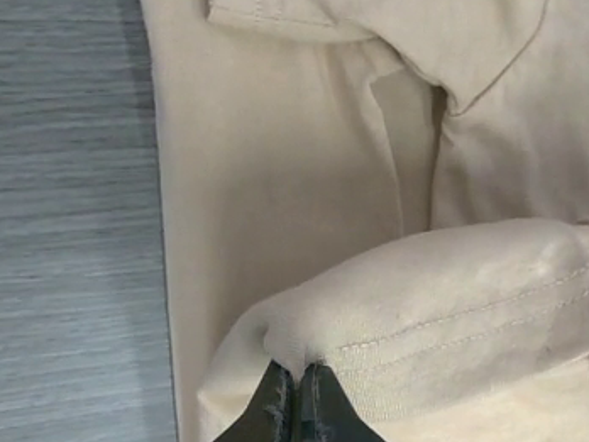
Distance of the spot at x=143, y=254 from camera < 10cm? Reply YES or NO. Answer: NO
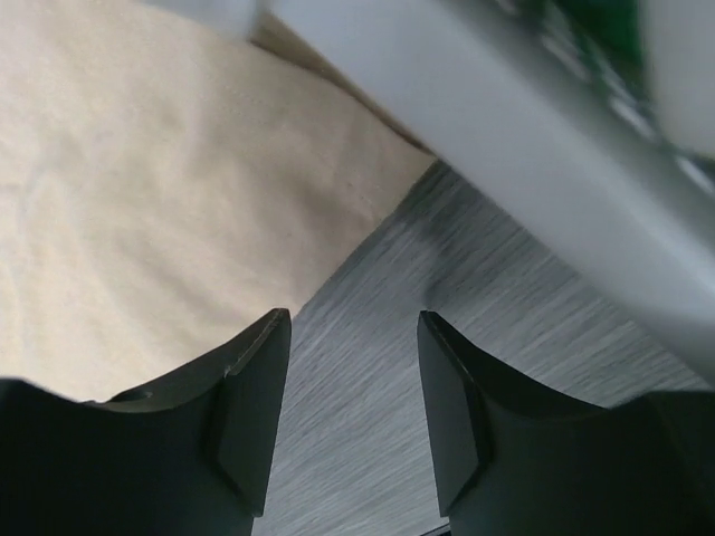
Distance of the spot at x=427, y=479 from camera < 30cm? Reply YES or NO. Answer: YES
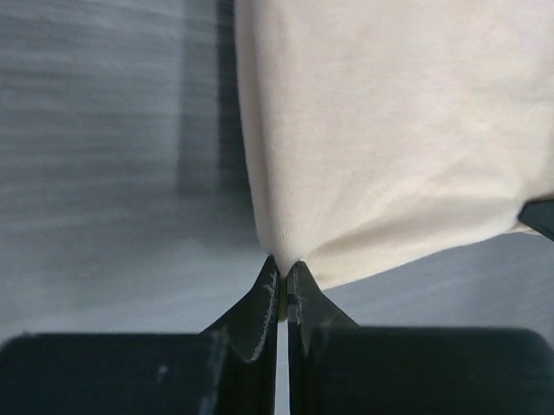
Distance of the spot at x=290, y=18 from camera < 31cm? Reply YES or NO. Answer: YES
